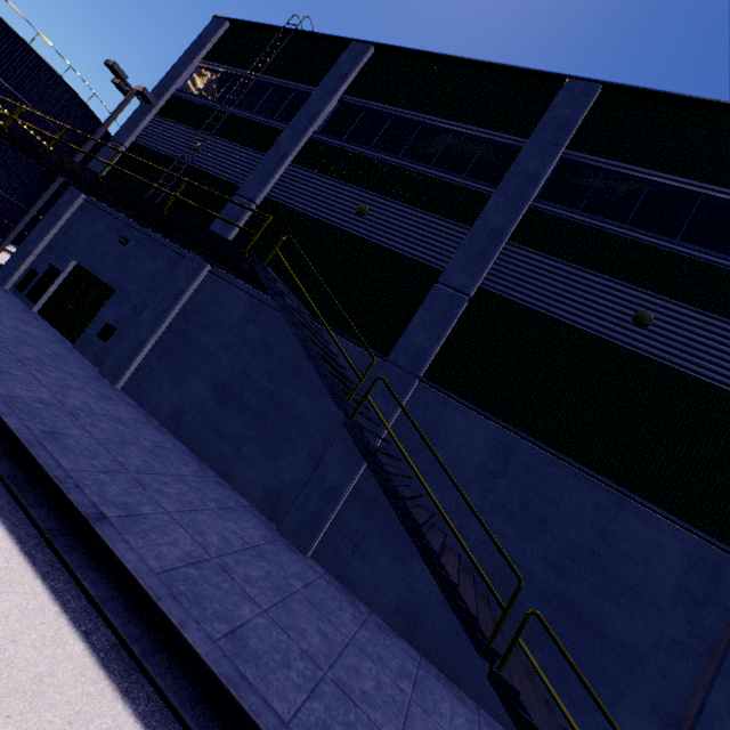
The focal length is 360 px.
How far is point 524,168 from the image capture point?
10.1m

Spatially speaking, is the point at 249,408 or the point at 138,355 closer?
the point at 249,408

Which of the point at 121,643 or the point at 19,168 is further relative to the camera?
the point at 19,168

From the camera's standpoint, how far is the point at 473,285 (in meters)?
9.41

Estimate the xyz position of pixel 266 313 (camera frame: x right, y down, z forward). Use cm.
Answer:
(-298, -157, 1103)

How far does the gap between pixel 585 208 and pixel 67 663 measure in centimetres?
1281

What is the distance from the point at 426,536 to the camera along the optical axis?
5.66 m

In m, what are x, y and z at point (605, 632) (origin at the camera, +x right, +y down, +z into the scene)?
(4.49, 5.00, 6.82)

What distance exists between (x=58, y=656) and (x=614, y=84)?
52.7ft

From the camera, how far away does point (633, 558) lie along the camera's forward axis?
7059 mm

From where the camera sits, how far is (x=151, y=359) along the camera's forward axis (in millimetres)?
11578

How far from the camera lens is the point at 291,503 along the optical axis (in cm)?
904

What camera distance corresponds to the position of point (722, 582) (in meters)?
6.64

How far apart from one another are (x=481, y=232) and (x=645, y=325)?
445 cm

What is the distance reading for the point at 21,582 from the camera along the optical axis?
4074 mm

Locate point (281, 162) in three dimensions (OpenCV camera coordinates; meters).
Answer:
(-2.89, -6.98, 12.59)

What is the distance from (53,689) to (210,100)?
18.5 meters

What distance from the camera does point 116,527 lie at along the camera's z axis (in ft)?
17.8

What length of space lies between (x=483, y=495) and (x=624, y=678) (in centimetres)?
374

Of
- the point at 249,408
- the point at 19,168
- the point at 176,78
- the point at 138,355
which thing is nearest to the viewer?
the point at 249,408

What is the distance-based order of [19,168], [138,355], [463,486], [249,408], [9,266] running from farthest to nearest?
[19,168]
[9,266]
[138,355]
[249,408]
[463,486]

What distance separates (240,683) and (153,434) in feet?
23.5

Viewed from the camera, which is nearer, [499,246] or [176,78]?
[499,246]
